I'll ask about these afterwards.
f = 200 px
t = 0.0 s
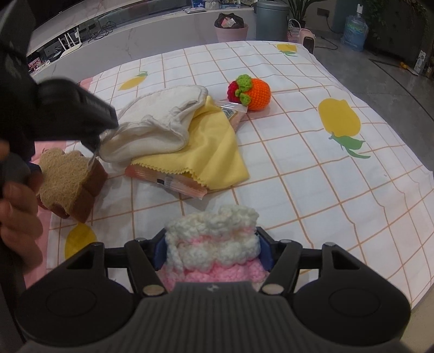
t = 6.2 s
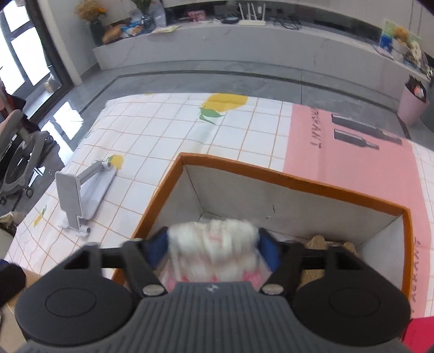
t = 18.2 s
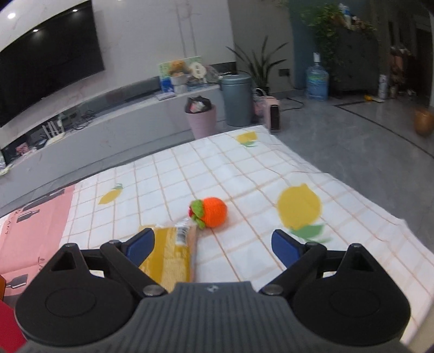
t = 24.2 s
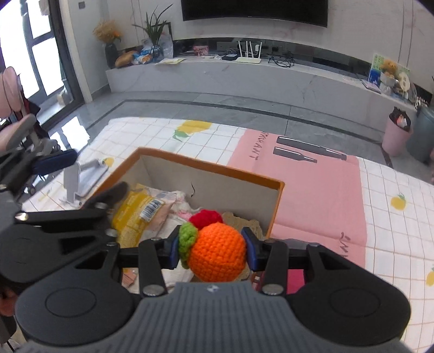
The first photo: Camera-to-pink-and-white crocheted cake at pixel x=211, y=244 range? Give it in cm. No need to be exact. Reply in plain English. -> It's 11 centimeters away.
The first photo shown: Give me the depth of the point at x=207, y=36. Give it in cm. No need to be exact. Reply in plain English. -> 125 centimeters.
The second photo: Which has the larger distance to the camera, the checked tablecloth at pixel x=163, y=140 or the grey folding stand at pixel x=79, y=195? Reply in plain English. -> The checked tablecloth is farther.
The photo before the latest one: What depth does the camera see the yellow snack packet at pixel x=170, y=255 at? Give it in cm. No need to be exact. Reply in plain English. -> About 22 centimeters from the camera.
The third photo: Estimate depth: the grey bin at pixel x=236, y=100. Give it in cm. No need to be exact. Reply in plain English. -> Looks like 144 centimeters.
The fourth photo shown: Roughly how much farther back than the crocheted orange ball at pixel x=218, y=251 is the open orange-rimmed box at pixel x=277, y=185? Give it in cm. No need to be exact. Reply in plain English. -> The open orange-rimmed box at pixel x=277, y=185 is farther by 12 centimeters.
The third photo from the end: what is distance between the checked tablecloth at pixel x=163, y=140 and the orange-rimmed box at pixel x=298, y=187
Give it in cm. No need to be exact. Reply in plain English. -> Around 25 centimeters.
